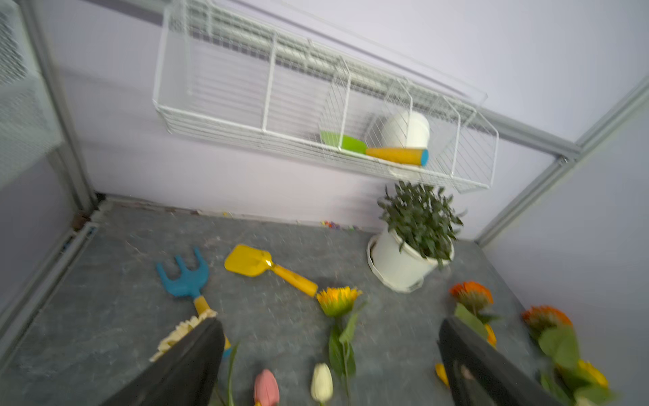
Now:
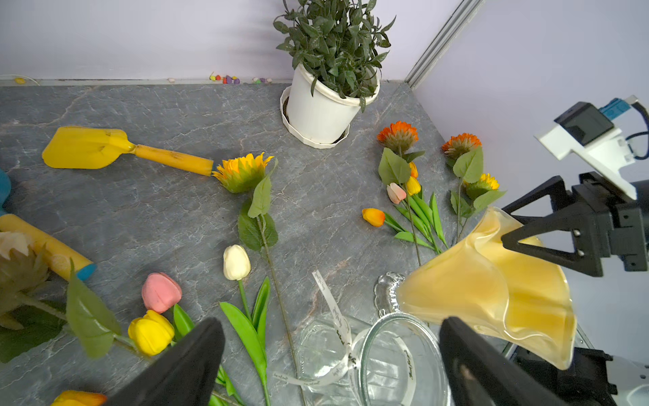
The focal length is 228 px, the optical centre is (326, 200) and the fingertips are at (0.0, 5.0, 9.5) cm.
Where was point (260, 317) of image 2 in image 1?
out of view
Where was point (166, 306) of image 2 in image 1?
[269, 403]
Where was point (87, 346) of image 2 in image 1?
out of view
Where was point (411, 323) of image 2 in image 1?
out of view
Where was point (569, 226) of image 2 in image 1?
out of view
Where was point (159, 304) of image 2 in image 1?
[265, 400]
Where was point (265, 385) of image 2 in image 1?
out of view
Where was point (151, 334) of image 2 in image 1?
out of view
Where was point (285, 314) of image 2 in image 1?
out of view
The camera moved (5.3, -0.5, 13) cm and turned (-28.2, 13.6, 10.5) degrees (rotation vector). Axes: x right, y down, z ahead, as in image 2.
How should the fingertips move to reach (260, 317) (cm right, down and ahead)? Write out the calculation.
In image 1: out of view, so can't triangulate
Depth by eye: about 31.2 cm
Right of the camera: about -9.1 cm
Down from the camera: about 15.0 cm
Offset = (right, down, depth) - fingertips = (-9.1, 15.0, 31.2) - (0.0, 5.0, 9.5) = (-9.1, 10.0, 21.7) cm
Would the fingertips close on that exact spot? no
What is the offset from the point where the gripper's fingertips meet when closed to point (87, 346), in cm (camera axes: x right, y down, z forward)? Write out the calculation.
In image 1: out of view, so can't triangulate
Depth by eye: about 20.1 cm
Right of the camera: about -21.2 cm
Down from the camera: about 12.1 cm
Offset = (right, down, depth) - fingertips = (-21.2, 12.1, 20.1) - (0.0, 5.0, 9.5) = (-21.2, 7.1, 10.6) cm
Would the fingertips close on that exact spot? no
